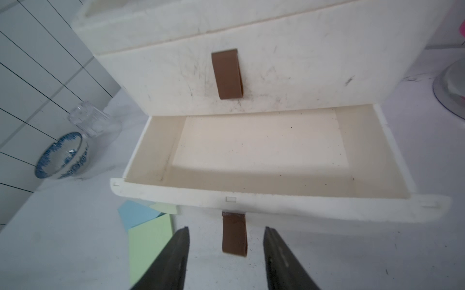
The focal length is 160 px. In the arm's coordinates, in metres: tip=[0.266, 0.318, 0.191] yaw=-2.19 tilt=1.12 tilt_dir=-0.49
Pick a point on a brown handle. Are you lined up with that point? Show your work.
Brown handle: pixel (234, 233)
Going straight down, the gripper lands at: (243, 249)
Gap right in the image ≈ -0.006 m
Gap up in the image ≈ 0.010 m
Image right, in the arm's axes = (cos(yaw), sin(yaw)) = (cos(-2.19), sin(-2.19)) = (-0.580, -0.814)
Image up, in the arm's axes = (-sin(yaw), cos(yaw)) = (0.814, -0.580)
Move = gap right · image right + gap up · image up = -0.006 · (-0.580, -0.814) + 0.010 · (0.814, -0.580) = (0.012, -0.001) m
New position = tip + move = (0.266, 0.318) + (0.012, -0.001) = (0.278, 0.317) m
Distance to move = √(0.012² + (-0.001)²) = 0.012 m
Lined up (within 0.02 m)? 0.012 < 0.02, so yes
